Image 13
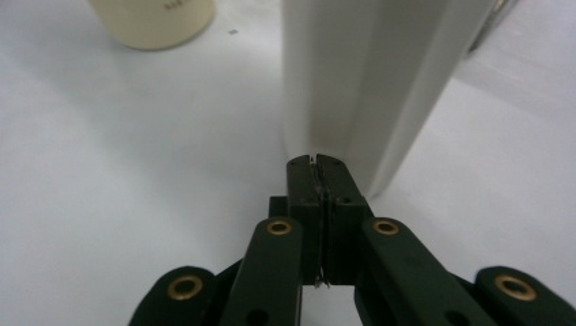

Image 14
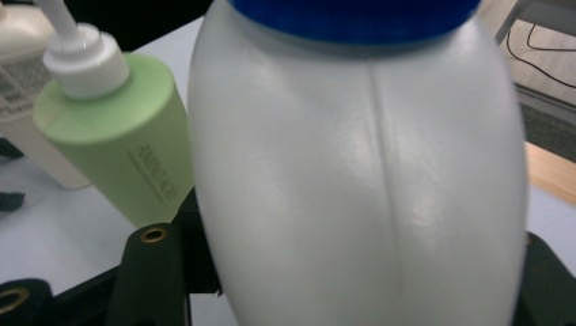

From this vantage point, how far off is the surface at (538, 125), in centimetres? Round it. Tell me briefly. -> Somewhere near 127 cm.
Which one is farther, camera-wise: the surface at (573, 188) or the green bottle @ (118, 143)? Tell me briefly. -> The more distant is the surface at (573, 188).
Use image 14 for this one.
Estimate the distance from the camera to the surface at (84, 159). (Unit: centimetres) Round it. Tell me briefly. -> Maybe 16 cm.
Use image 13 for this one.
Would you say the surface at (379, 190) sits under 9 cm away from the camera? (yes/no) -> No
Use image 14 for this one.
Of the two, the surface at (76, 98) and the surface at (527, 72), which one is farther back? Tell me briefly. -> the surface at (527, 72)
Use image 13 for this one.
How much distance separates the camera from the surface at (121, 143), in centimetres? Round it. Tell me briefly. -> 16 cm.
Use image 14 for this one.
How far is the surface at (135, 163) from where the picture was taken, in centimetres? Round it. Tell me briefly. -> The depth is 17 cm.
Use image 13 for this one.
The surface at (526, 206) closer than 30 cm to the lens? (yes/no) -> Yes
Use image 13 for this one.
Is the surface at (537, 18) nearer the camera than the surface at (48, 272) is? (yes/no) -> No
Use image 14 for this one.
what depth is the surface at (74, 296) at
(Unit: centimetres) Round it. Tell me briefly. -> I'd estimate 7 cm.
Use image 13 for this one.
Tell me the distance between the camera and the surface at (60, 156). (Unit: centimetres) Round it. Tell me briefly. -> It's roughly 16 cm from the lens.
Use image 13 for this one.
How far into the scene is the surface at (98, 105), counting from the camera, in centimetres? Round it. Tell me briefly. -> About 18 cm from the camera.
